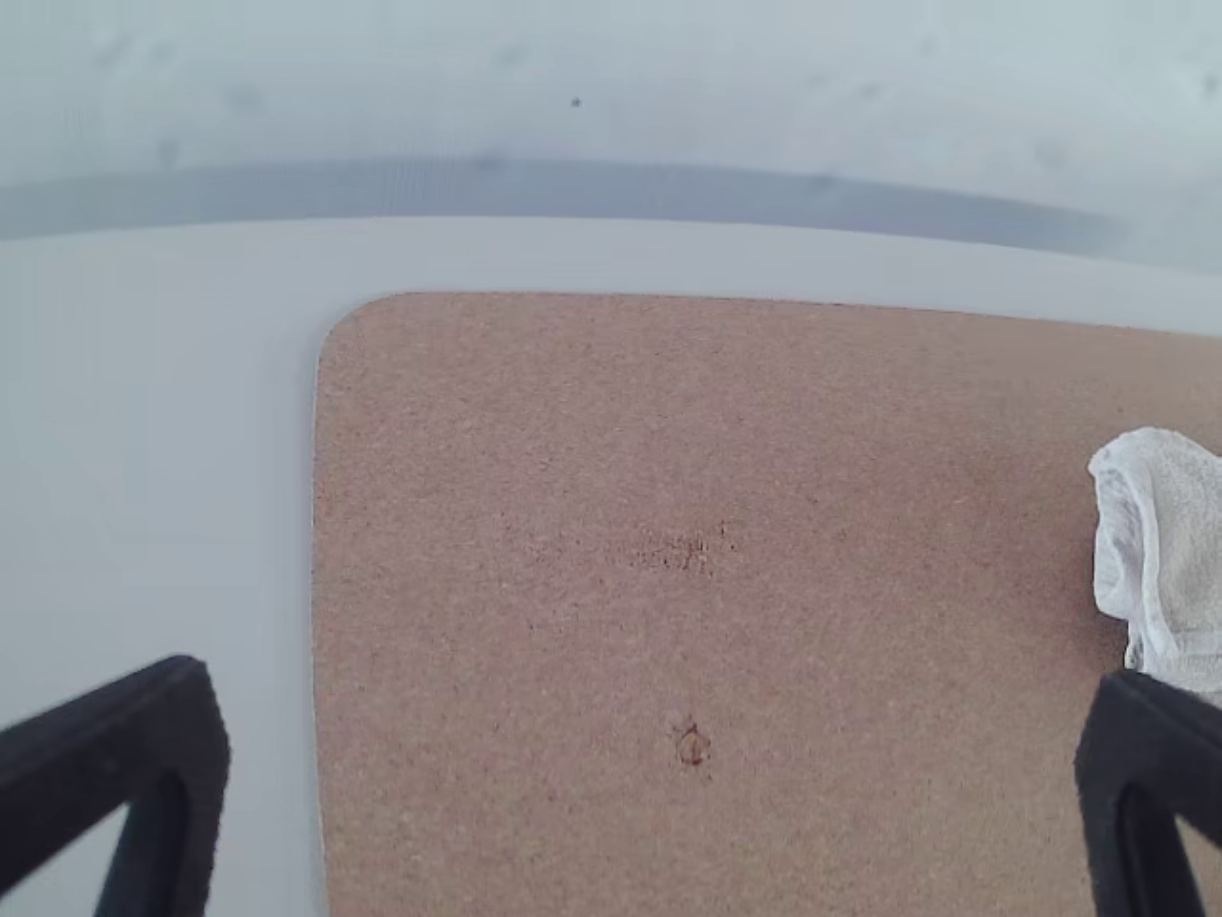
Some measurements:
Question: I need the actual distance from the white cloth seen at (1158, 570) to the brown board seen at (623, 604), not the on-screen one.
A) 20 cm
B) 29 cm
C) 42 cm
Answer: A

